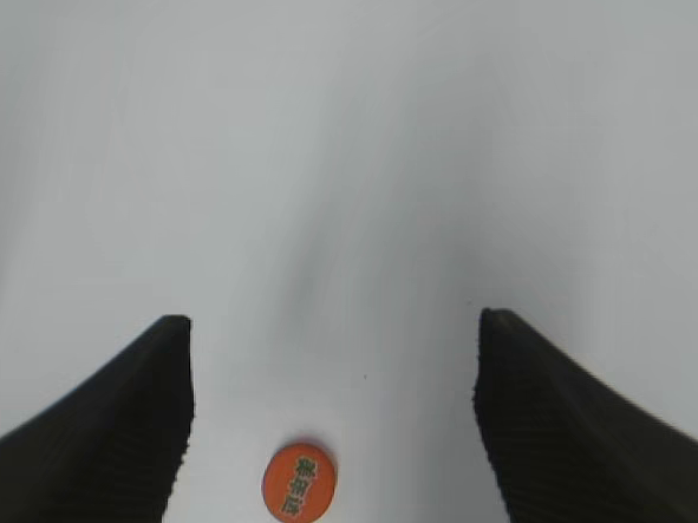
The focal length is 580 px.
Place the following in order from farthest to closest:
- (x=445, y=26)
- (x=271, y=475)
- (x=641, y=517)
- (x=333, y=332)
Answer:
(x=445, y=26) > (x=333, y=332) > (x=271, y=475) > (x=641, y=517)

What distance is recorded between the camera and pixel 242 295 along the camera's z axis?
0.845 feet

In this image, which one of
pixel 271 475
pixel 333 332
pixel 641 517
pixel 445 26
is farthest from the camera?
pixel 445 26

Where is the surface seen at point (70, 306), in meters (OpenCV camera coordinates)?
(-0.122, 0.019, 0.255)

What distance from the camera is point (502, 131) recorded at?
27.2cm

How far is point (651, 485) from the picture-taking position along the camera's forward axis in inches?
2.58

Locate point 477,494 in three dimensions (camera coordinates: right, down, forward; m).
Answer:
(0.053, 0.096, 0.246)

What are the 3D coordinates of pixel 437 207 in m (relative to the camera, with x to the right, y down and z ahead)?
(0.041, -0.025, 0.266)

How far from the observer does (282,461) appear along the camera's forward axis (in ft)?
0.771

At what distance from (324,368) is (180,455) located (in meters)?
0.143

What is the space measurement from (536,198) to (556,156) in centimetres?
2.3

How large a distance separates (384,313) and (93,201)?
0.141 m

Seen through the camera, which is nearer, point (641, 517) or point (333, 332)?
point (641, 517)

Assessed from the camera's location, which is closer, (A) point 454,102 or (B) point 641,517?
(B) point 641,517

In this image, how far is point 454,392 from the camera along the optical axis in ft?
0.829

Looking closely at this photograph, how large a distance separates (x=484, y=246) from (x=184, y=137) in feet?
0.484

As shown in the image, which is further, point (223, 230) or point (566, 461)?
point (223, 230)

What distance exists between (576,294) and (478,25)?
0.450ft

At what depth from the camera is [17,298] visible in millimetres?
255

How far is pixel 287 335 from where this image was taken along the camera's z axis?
0.255 m

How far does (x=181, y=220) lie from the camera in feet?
0.861

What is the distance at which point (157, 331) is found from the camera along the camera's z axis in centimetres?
10.8

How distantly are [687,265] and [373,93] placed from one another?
16.3 cm
